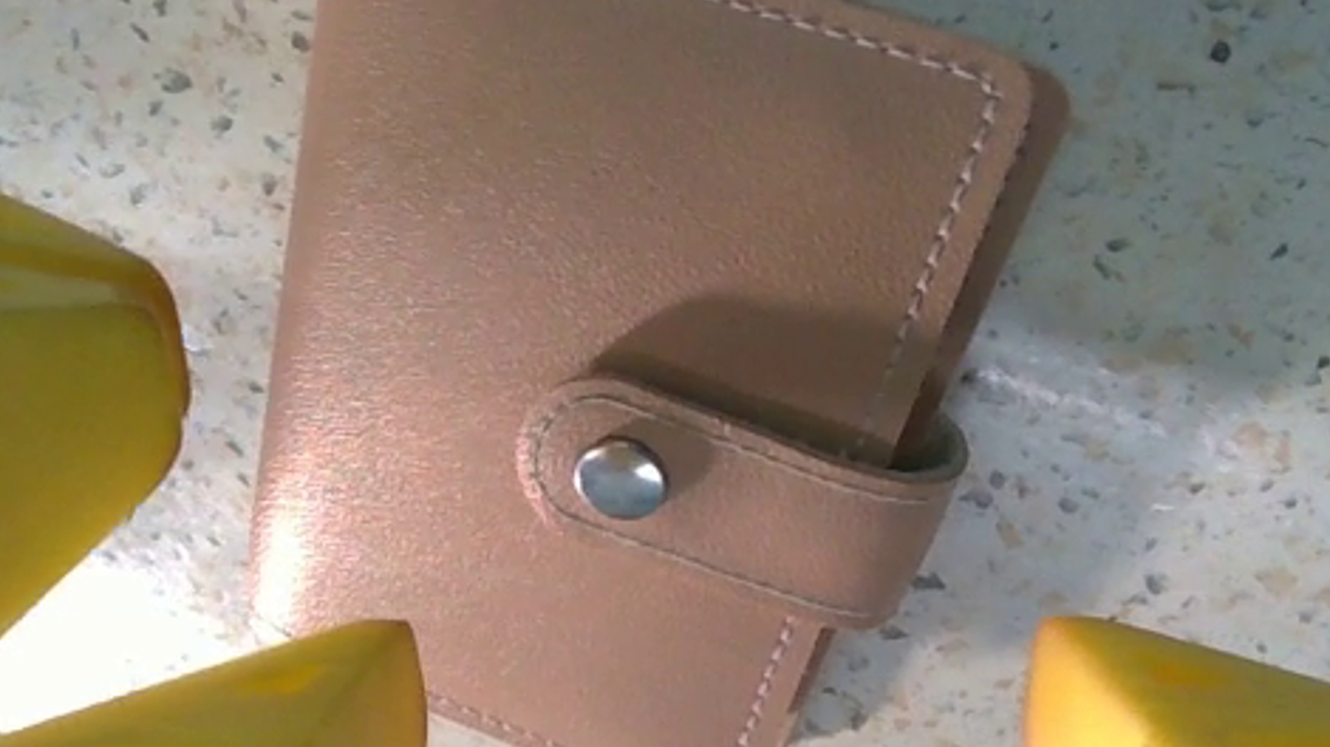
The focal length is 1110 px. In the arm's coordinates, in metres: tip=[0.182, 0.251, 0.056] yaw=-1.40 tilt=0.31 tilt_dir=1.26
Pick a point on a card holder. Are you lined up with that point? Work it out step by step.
Card holder: pixel (618, 425)
Where the gripper would land: (783, 529)
Error right in the picture: about -0.017 m
Error up in the picture: about 0.011 m
Picture right, in the arm's axes = (cos(yaw), sin(yaw)) = (cos(-1.40), sin(-1.40)) = (0.170, -0.985)
Picture up, in the arm's axes = (-sin(yaw), cos(yaw)) = (0.985, 0.170)
Move = error right * picture right + error up * picture up = -0.017 * (0.170, -0.985) + 0.011 * (0.985, 0.170) = (0.008, 0.019) m
Goal = tip + move = (0.182, 0.251) + (0.008, 0.019) = (0.190, 0.270) m
Distance to move = sqrt(0.008^2 + 0.019^2) = 0.021 m
Lined up (within 0.02 m)? 0.021 >= 0.02, so no
